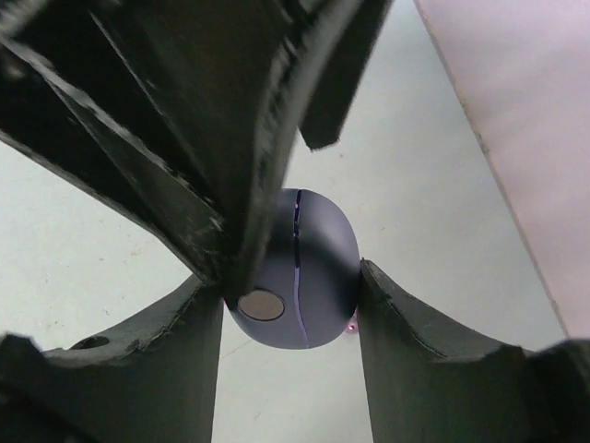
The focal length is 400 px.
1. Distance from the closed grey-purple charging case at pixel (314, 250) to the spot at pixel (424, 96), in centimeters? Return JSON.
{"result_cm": 53.6}
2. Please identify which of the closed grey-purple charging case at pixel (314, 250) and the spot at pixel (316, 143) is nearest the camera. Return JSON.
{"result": "closed grey-purple charging case at pixel (314, 250)"}
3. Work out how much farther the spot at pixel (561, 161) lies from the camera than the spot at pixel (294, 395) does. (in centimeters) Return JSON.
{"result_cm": 14.2}
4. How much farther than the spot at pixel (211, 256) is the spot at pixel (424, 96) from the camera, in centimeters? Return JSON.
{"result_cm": 48.0}
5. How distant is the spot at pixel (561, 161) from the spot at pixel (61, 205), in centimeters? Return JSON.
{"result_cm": 61.0}
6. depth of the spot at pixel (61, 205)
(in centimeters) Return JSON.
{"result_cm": 35.6}
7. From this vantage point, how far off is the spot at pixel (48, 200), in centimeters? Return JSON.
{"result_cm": 35.3}
